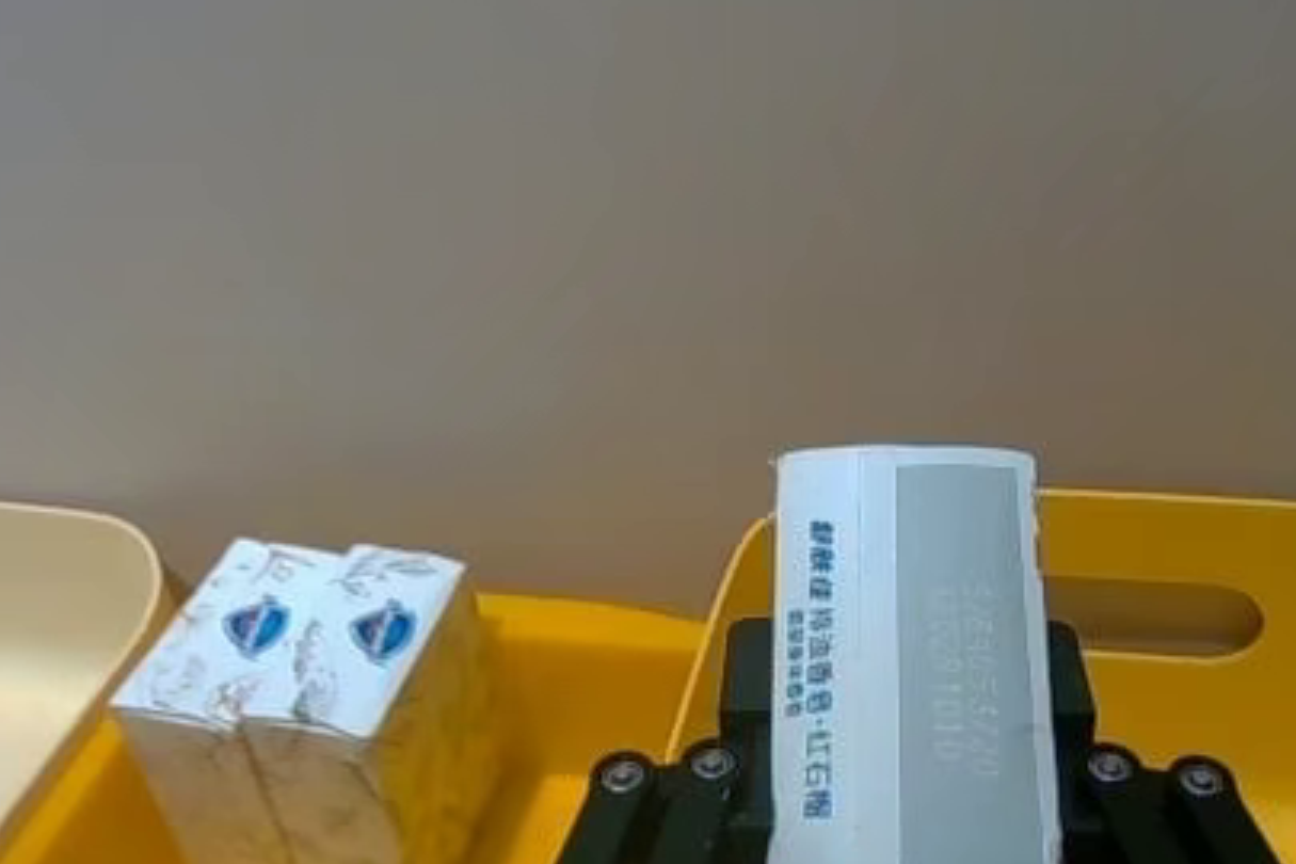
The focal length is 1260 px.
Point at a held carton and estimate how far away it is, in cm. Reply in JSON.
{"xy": [907, 680], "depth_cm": 14.6}
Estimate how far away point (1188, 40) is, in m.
0.26
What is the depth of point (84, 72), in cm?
30.6
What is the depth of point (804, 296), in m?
0.31
